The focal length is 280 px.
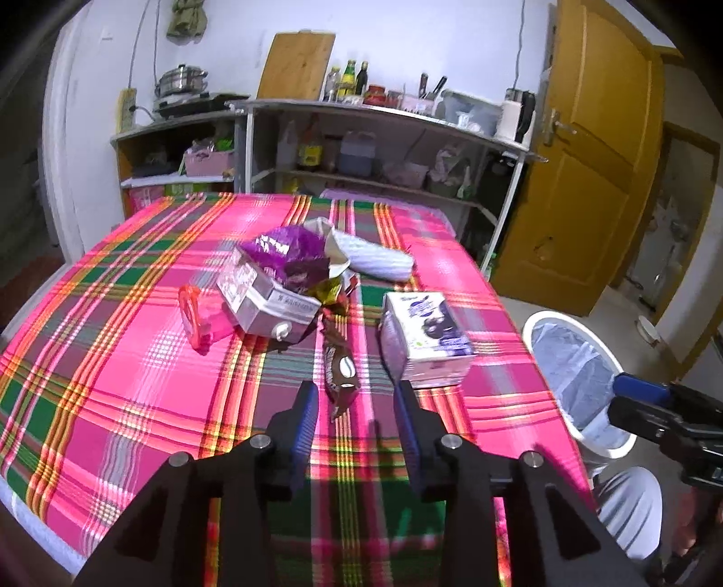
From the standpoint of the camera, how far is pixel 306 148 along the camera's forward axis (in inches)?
42.19

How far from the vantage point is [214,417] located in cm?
15.0

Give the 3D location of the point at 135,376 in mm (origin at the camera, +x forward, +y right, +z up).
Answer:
(156, -167, -45)

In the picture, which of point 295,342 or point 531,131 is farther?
point 531,131

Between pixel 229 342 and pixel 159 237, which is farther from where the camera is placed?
pixel 159 237

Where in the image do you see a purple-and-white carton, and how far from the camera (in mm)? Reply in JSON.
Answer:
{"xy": [424, 339], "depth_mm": 182}

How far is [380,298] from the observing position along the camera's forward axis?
270 mm

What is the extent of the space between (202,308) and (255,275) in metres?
0.048

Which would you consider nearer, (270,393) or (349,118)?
(270,393)

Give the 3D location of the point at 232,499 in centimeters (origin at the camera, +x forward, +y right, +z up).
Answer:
(5.1, -3.0, -4.5)

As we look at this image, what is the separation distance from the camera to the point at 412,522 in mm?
118

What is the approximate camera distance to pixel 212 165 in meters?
0.842

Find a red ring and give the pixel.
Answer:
[190,318]

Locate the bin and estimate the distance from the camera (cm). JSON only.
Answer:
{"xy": [574, 375], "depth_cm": 36.2}

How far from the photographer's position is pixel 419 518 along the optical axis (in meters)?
0.120

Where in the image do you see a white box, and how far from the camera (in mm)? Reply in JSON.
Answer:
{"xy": [267, 300], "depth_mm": 167}

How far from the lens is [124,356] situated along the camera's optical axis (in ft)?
0.541

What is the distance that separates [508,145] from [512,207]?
1.264ft

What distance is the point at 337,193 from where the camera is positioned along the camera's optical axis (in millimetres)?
1141

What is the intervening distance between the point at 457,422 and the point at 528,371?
4.07 inches

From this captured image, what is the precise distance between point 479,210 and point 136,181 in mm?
1685

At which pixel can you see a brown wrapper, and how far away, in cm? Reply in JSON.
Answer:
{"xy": [339, 368], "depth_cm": 18.0}

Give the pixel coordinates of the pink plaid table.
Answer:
(113, 361)
